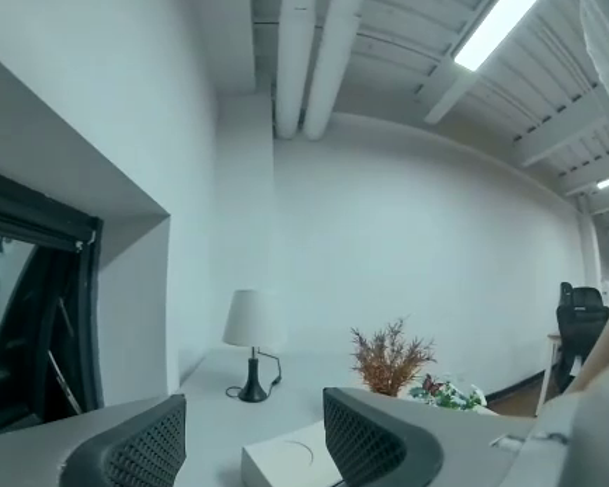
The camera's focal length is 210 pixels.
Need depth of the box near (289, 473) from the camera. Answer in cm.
20 centimeters
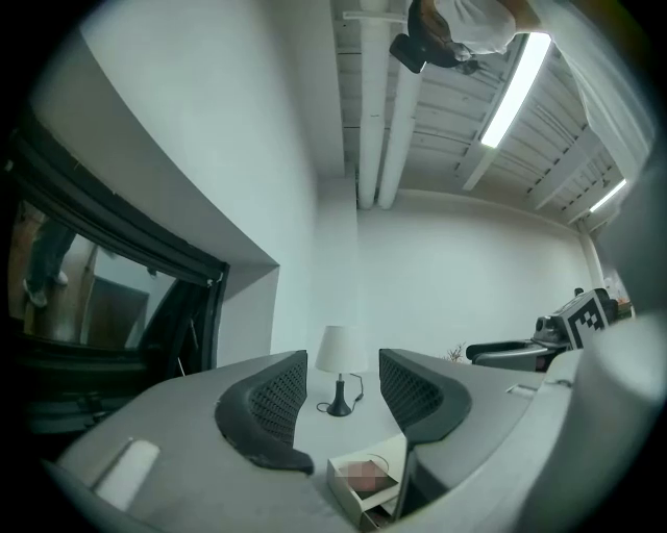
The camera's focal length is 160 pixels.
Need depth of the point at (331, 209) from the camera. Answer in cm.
146 centimeters
